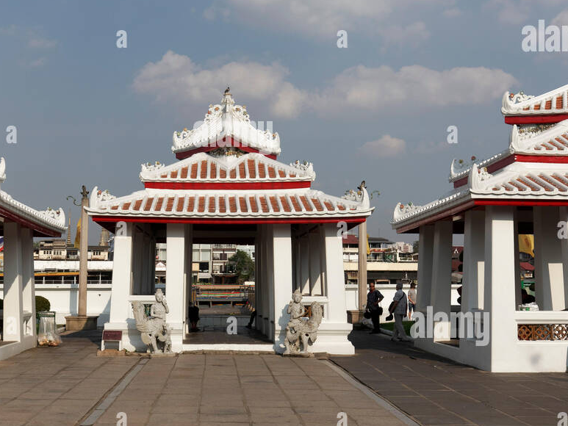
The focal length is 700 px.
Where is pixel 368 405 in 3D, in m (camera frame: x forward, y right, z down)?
(10.09, 1.16, 2.67)

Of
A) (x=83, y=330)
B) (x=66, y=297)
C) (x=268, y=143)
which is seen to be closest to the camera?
(x=268, y=143)

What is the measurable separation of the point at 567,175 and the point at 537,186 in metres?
1.29

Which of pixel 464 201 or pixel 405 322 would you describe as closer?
pixel 464 201

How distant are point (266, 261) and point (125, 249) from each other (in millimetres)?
5020

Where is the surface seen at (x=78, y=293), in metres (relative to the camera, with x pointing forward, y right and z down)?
(29.55, -8.71, 3.42)

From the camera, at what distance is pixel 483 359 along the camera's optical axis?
14.1 metres

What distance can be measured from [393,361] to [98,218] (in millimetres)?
7277

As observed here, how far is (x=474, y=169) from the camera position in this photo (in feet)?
43.9

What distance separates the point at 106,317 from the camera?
2886 centimetres

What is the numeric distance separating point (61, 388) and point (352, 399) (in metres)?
4.58

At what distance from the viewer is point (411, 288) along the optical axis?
89.1 feet

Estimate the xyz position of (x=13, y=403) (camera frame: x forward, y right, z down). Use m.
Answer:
(9.68, -3.75, 2.64)

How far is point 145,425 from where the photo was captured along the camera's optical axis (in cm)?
831

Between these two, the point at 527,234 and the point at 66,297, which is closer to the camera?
the point at 527,234

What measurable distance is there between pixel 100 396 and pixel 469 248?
8.65 m

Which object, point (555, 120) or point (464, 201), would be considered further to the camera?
point (555, 120)

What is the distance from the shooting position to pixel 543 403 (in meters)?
10.3

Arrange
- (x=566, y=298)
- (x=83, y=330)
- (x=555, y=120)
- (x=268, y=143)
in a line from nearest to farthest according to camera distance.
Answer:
1. (x=566, y=298)
2. (x=555, y=120)
3. (x=268, y=143)
4. (x=83, y=330)

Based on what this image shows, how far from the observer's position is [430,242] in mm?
19728

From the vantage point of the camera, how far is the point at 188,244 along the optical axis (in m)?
18.9

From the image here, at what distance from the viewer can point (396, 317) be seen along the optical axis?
21.6m

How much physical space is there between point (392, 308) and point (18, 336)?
12.2 metres
